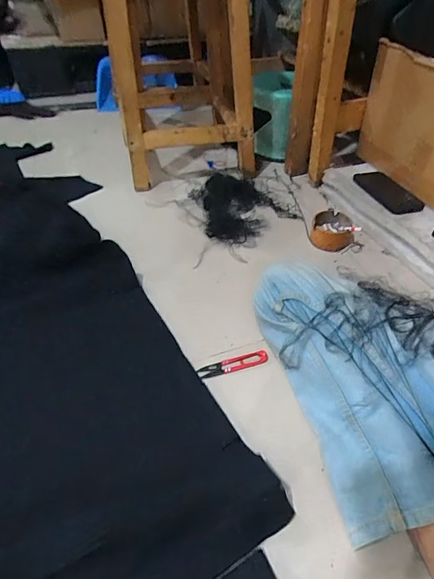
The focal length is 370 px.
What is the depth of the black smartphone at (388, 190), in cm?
79.7
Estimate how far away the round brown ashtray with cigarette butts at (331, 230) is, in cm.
76.8
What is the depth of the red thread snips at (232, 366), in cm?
55.8
